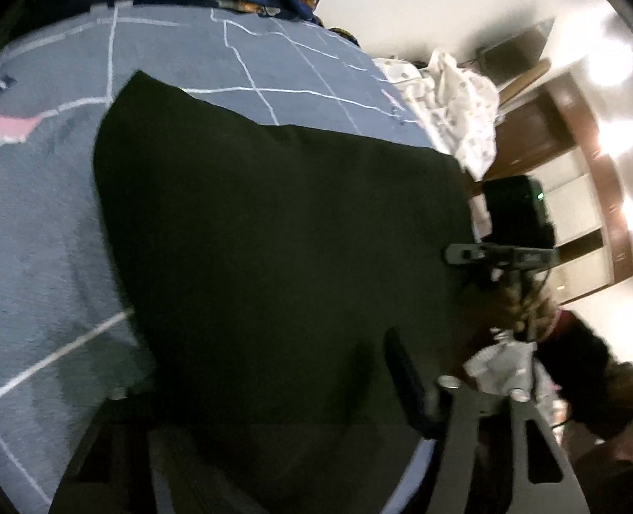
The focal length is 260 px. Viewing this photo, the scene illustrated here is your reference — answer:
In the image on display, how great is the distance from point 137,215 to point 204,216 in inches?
1.14

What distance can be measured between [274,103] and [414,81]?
0.81 m

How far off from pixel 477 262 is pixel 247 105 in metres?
0.24

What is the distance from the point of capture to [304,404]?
101mm

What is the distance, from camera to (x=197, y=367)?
3.29 inches

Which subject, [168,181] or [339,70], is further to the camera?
[339,70]

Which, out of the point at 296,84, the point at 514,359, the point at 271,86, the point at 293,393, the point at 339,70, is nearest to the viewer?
the point at 293,393

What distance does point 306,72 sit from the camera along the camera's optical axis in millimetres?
249

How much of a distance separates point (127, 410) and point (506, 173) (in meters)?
4.43

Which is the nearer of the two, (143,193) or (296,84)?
(143,193)

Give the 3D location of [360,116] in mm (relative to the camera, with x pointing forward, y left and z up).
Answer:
(296, -56, 183)

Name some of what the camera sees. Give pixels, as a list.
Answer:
- blue bedcover [45, 238]

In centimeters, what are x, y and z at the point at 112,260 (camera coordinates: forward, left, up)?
(8.6, 8.8, -0.1)

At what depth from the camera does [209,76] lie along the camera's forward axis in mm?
153

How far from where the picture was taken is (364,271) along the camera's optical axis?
0.488 feet

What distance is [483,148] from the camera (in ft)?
2.68

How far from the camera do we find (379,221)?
16.6 cm

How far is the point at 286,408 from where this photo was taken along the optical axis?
0.10 meters
